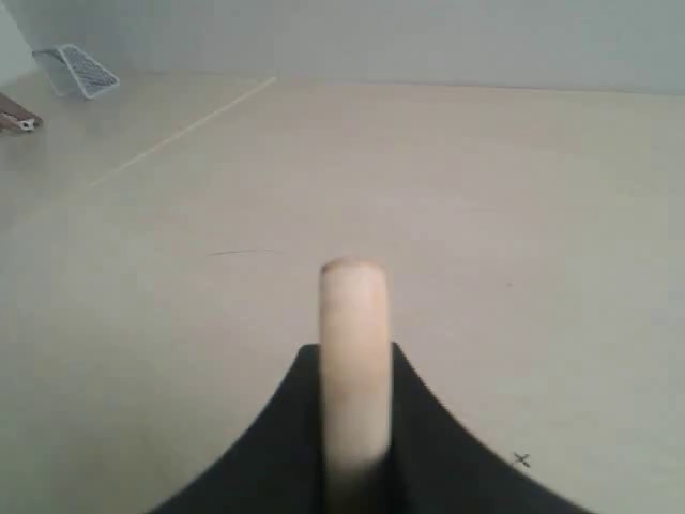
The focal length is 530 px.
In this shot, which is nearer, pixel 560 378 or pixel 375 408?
pixel 375 408

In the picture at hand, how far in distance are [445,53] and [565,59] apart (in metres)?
0.148

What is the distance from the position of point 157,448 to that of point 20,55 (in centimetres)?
193.9

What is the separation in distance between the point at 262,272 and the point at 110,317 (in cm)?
14.2

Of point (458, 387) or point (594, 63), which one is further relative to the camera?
point (594, 63)

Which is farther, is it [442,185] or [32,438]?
[442,185]

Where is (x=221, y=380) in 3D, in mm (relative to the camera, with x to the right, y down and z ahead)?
(-82, 99, 364)

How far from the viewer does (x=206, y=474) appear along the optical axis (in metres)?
0.074

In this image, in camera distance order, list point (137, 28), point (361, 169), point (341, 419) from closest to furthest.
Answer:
point (341, 419) < point (361, 169) < point (137, 28)

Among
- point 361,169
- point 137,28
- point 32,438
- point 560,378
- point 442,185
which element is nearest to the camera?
point 560,378

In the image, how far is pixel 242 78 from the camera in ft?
3.168

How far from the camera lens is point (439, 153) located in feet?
1.736

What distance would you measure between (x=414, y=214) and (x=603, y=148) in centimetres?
16.8

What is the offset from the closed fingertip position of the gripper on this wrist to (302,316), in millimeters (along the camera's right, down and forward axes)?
(-30, 25, 272)

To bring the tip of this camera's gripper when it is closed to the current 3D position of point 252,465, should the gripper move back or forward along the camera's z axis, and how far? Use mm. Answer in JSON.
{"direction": "back", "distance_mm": 44}

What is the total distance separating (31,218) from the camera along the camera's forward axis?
718 mm

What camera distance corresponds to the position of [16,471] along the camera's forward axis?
0.350 meters

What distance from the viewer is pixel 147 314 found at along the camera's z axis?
455 mm

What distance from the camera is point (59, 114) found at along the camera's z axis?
118.7 cm

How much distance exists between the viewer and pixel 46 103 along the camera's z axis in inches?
51.78

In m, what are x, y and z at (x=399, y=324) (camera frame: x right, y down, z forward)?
(0.040, 0.059, 0.356)

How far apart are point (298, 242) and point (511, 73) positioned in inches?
12.58

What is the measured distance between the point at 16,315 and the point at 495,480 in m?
0.565

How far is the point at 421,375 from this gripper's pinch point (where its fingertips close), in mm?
208

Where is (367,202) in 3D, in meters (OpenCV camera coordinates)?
(0.025, -0.032, 0.496)

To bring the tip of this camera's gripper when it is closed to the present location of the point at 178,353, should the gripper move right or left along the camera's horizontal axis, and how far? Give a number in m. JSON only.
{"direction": "left", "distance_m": 0.124}

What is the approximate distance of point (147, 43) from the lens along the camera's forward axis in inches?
47.50
